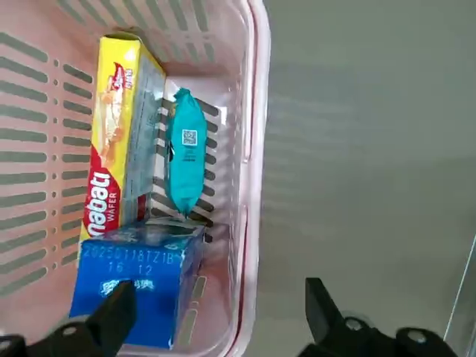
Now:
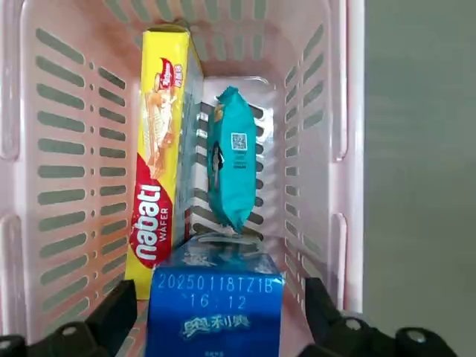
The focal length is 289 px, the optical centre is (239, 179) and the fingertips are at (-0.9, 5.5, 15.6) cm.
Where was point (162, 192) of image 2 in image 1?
[111, 179]
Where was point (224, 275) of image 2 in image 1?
[136, 248]
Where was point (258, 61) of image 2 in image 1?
[213, 64]
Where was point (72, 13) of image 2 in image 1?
[33, 18]
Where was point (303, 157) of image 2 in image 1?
[236, 155]
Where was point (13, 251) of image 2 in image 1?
out of view
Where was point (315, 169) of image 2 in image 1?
[237, 167]
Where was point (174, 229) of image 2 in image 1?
[123, 212]
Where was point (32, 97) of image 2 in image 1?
out of view
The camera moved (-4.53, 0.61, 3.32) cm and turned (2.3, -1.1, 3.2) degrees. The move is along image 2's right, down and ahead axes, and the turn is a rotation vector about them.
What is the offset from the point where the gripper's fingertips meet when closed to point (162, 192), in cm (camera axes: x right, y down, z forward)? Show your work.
Same point in image 1: (111, 179)
Lens distortion: small
Without the rotation = (111, 179) rotated by (-2.3, 1.1, -3.2) degrees = (118, 197)
Parallax in x = 118 - 162 = -44 px
Pixels from centre = 118 - 239 = -121 px
Depth = (focal length * move right - pixels from centre * move ahead) / parallax = (289 * (-4.53) - (-121) * 3.32) / (-44) = (-1309.17 - (-401.72)) / (-44) = -907.45 / (-44) = 20.6 cm
Right of the camera = (x - centre x) * depth / focal length = (162 - 239) * 20.6 / 289 = -5.5 cm
Down from the camera = (y - centre y) * depth / focal length = (192 - 179) * 20.6 / 289 = 0.9 cm
From the fingertips = (right, down, depth) - fingertips = (-5.5, 0.9, 20.6) - (-0.9, 5.5, 15.6) = (-4.6, -4.6, 5.0) cm
If I closed now, would that point be between the fingertips? no
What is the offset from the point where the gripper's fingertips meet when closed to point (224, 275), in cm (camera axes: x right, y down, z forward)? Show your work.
Same point in image 1: (136, 248)
Lens distortion: small
Without the rotation = (136, 248) rotated by (-2.3, 1.1, -3.2) degrees = (145, 265)
Parallax in x = 145 - 224 = -79 px
Pixels from centre = 145 - 239 = -94 px
Depth = (focal length * move right - pixels from centre * move ahead) / parallax = (289 * (-4.53) - (-94) * 3.32) / (-79) = (-1309.17 - (-312.08)) / (-79) = -997.09 / (-79) = 12.6 cm
Right of the camera = (x - centre x) * depth / focal length = (224 - 239) * 12.6 / 289 = -0.7 cm
Down from the camera = (y - centre y) * depth / focal length = (275 - 179) * 12.6 / 289 = 4.2 cm
From the fingertips = (right, down, depth) - fingertips = (-0.7, 4.2, 12.6) - (-0.9, 5.5, 15.6) = (0.2, -1.3, -3.0) cm
If I closed now, would that point be between the fingertips? maybe
